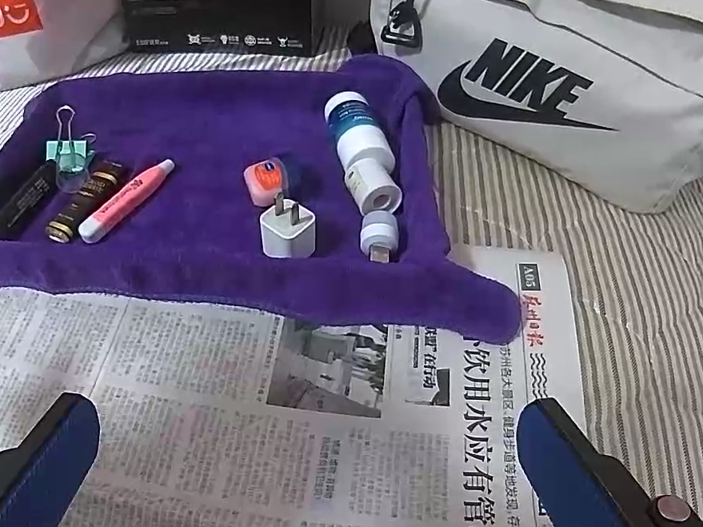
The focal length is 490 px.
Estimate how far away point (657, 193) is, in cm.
31.3
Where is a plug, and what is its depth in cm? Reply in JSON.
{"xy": [288, 228], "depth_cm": 28.3}
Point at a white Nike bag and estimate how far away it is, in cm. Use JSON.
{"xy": [572, 40], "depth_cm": 29.2}
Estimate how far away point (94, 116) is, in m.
0.404
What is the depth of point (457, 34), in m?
0.339
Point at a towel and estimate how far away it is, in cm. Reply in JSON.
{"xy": [159, 116], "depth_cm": 40.5}
